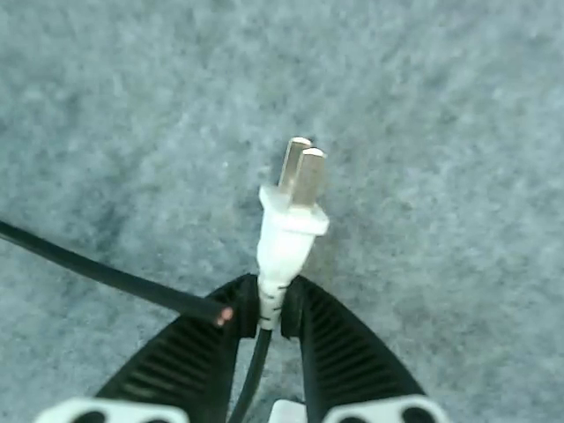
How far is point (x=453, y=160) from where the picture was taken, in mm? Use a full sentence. Looking through the camera, point (x=453, y=160) is about 109 millimetres away.
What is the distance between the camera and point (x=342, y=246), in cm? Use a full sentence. From the lens, point (x=342, y=246) is about 12.3 centimetres away.
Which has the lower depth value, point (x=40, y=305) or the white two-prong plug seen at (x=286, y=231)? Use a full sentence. Between the white two-prong plug seen at (x=286, y=231) and point (x=40, y=305), the nearer to the camera turns out to be the white two-prong plug seen at (x=286, y=231).
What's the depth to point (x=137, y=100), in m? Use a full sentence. The depth of point (x=137, y=100) is 0.114 metres.
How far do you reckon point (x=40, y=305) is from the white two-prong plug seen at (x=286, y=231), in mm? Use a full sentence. As the crow flies, point (x=40, y=305) to the white two-prong plug seen at (x=286, y=231) is 108 millimetres.
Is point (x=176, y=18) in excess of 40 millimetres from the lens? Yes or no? Yes
